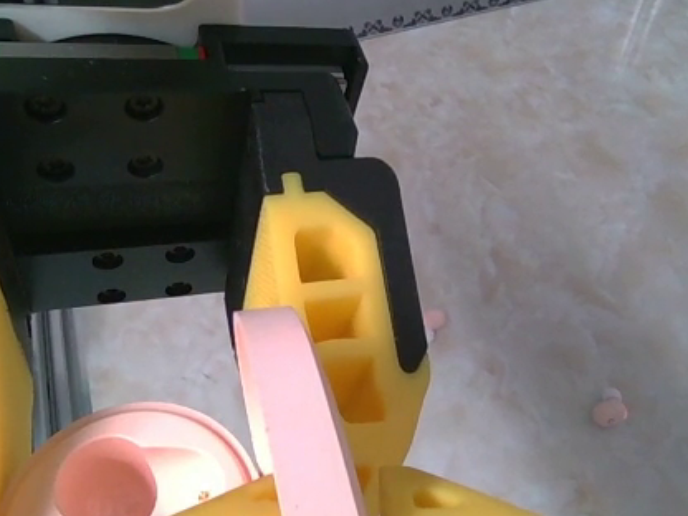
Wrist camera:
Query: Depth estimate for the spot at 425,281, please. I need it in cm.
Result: approx. 48.4 cm
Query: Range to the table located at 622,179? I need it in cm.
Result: approx. 53.6 cm
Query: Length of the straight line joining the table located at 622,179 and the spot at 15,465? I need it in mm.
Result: approx. 527 mm
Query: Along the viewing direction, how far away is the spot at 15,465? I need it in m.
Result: approx. 0.105 m
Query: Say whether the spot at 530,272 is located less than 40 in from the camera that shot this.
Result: yes
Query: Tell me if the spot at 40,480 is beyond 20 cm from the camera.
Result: no
